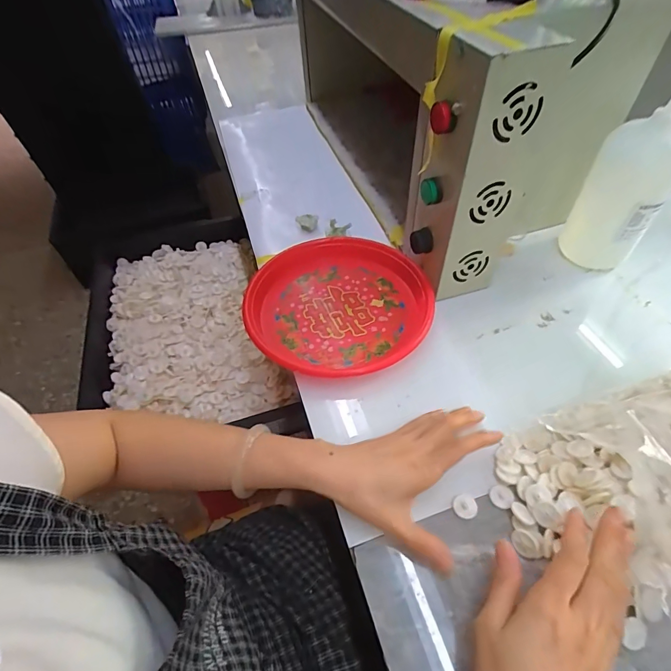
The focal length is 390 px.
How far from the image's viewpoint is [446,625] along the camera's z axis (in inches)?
11.91

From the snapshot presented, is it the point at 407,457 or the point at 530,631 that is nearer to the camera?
the point at 530,631

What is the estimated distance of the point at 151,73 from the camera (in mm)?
1133

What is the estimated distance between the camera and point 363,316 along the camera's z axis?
0.510 metres

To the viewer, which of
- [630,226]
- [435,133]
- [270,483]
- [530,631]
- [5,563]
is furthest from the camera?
[630,226]

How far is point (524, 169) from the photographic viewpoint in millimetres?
400

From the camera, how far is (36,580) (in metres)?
0.207

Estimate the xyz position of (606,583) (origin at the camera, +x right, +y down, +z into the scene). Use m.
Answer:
(0.186, 0.171, 0.257)

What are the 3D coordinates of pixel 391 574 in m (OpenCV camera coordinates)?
(0.048, 0.204, 0.326)

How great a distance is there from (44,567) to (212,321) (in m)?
0.520

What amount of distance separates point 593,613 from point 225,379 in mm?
514

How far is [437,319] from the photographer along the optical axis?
1.557 ft

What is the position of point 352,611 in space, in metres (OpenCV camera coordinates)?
(0.018, 0.283, 0.390)

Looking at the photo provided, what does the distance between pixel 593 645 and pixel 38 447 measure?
15.28 inches

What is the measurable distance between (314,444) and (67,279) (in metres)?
1.849

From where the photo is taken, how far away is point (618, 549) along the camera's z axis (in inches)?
10.69

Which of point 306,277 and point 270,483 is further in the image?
point 306,277

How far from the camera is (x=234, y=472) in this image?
13.40 inches

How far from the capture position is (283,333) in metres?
0.494

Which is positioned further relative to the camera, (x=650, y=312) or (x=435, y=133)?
(x=650, y=312)

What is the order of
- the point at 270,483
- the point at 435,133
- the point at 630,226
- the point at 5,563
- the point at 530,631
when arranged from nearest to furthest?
1. the point at 5,563
2. the point at 530,631
3. the point at 270,483
4. the point at 435,133
5. the point at 630,226

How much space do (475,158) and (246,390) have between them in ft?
1.438

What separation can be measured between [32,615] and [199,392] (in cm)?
42.0
